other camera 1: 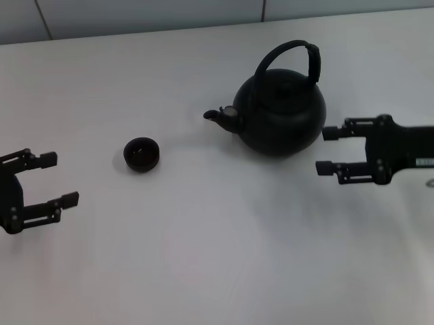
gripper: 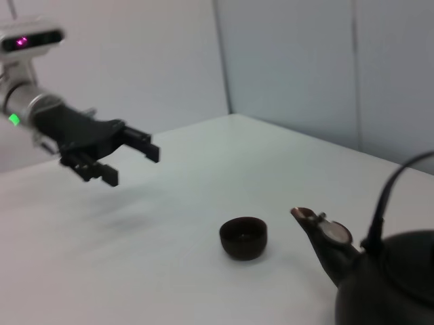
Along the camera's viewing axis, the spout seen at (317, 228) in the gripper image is 31.0 cm out.
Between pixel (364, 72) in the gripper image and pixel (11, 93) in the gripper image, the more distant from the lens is pixel (364, 72) in the gripper image.
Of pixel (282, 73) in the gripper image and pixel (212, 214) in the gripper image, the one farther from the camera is pixel (282, 73) in the gripper image.
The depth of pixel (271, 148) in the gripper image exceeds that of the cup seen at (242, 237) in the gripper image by 30.0 cm.
